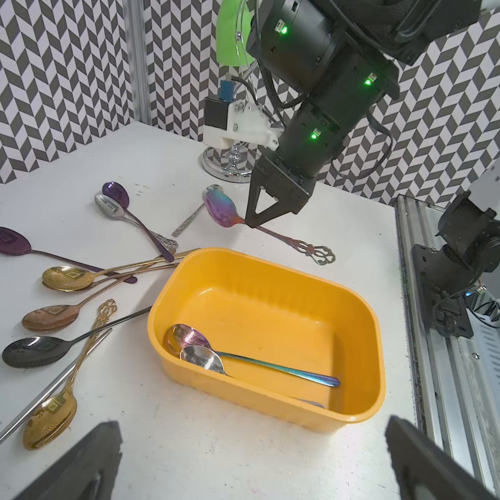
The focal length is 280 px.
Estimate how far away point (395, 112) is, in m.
0.605
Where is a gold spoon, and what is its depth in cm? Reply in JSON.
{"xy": [52, 417], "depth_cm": 25.2}
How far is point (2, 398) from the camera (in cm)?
27.1
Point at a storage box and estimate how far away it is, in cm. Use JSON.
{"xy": [269, 313], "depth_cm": 38.4}
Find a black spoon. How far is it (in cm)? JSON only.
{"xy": [33, 351], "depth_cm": 28.5}
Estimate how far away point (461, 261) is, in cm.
40.5
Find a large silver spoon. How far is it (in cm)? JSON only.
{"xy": [108, 205], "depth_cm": 47.0}
